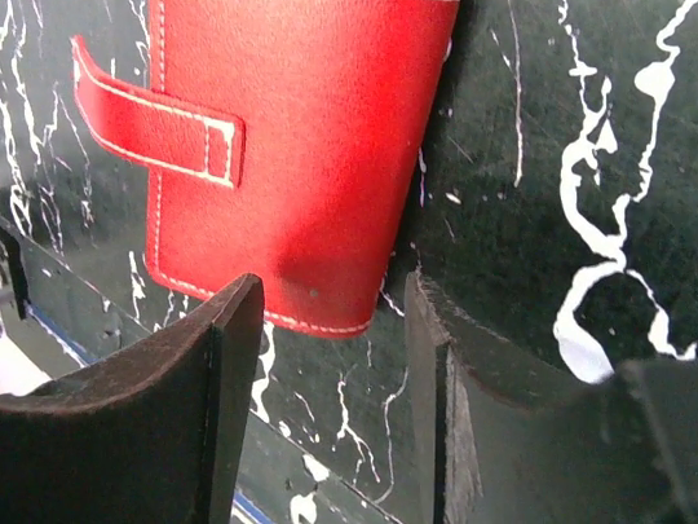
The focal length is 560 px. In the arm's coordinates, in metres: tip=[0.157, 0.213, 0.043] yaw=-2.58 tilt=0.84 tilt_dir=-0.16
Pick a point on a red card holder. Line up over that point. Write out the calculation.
Red card holder: at (273, 126)
Spot straight below the gripper: (358, 271)
Gap right in the image: about -0.012 m
Gap up in the image: about 0.042 m
Image right, in the arm's axes = (cos(yaw), sin(yaw)) = (cos(-2.58), sin(-2.58)) = (-0.846, -0.533)
Image up, in the arm's axes = (-sin(yaw), cos(yaw)) = (0.533, -0.846)
Move = gap right * image right + gap up * image up = -0.012 * (-0.846, -0.533) + 0.042 * (0.533, -0.846) = (0.033, -0.029) m
Goal = tip + move = (0.157, 0.213) + (0.033, -0.029) = (0.190, 0.184) m
Distance to move = sqrt(0.033^2 + (-0.029)^2) = 0.044 m
Lined up to begin with (within 0.02 m)? 0.044 >= 0.02, so no
